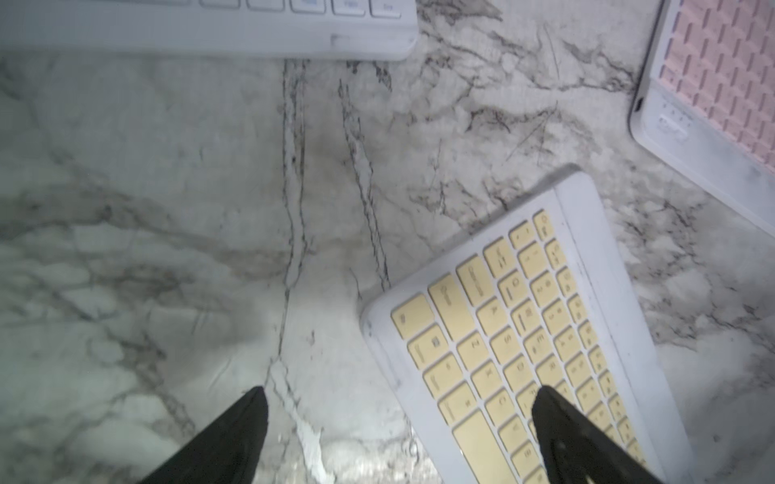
With the gripper as reference, the pale yellow keypad at (499, 256) sits to the right.
The fingertips would draw even with the pink keypad at (717, 71) after a forward move of 15.0 centimetres.
Measured against the claw, the pink keypad at (717, 71) lies right.
To be level with the pale yellow keypad at (499, 256), the gripper must still advance 6.5 centimetres.
To face the pink keypad at (717, 71) head-on, the arm should shift in its camera frame up.
